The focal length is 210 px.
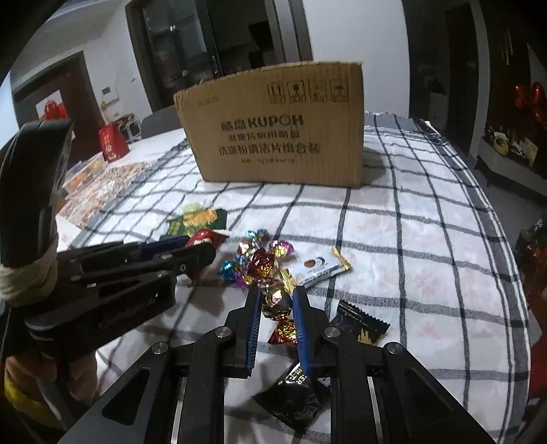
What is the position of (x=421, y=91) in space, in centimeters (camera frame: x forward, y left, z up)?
(204.5, -218.1, 216.6)

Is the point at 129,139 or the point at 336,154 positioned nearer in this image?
the point at 336,154

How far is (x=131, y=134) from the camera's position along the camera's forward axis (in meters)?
1.654

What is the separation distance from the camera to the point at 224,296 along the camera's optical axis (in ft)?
0.569

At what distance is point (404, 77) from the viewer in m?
0.816

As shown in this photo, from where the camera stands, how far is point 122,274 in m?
0.089

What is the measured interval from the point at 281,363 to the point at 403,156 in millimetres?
348

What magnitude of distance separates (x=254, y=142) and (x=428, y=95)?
137.91 inches

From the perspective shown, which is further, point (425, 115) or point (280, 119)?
point (425, 115)

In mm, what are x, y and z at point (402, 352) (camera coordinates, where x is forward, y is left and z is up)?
(61, -48, -45)

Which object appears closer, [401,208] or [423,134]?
[401,208]

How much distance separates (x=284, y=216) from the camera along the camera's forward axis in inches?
9.16

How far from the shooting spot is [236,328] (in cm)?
8.4

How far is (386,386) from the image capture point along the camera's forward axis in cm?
5.3

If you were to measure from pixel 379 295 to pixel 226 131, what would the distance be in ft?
0.808

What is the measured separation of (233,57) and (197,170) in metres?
3.945

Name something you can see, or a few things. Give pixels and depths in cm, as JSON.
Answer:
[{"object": "brown candy", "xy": [277, 301], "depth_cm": 12.3}]

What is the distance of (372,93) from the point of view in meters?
0.987
